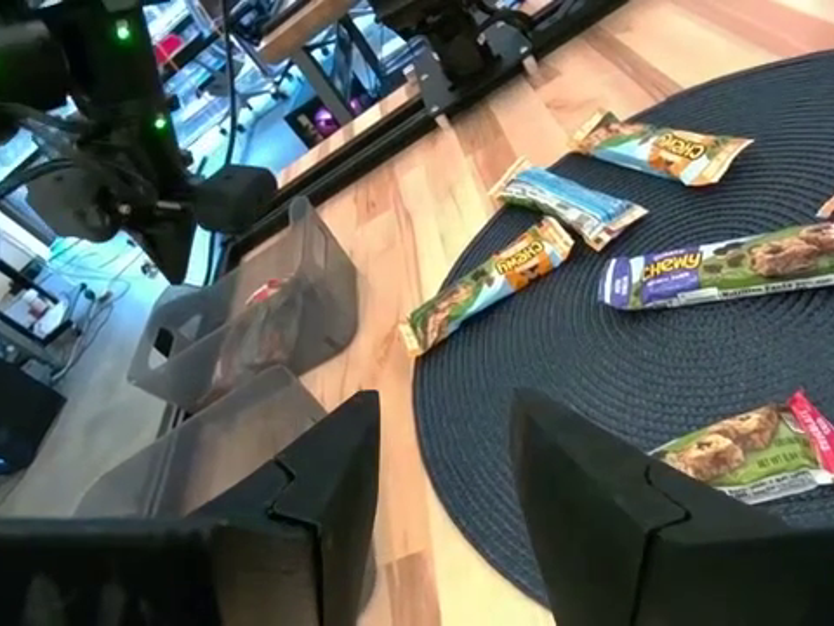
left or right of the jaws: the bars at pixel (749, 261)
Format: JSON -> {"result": "right"}
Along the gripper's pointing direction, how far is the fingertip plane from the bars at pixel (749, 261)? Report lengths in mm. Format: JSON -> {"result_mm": 183}
